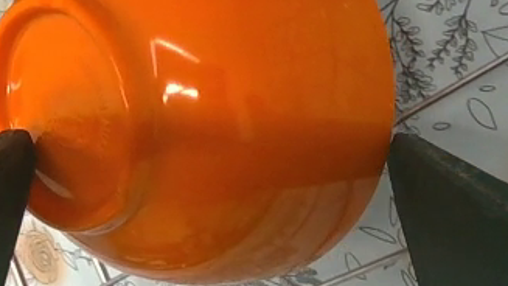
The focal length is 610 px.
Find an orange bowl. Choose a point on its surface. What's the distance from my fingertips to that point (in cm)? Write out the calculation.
Where the fingertips would meet: pixel (210, 147), depth ≈ 14.9 cm
Orange bowl: pixel (198, 69), depth ≈ 11.5 cm
Ahead = object depth - fingertip depth = 11.5 - 14.9 = -3.4 cm
Right of the fingertips ≈ -0.2 cm
Down from the fingertips ≈ -1.9 cm
Total distance = sqrt(ahead^2 + right^2 + down^2) = sqrt((-3.4)^2 + (-0.2)^2 + (-1.9)^2) = 3.9 cm
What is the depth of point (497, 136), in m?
0.16
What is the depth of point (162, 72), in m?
0.12
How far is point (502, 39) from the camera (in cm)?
15.6
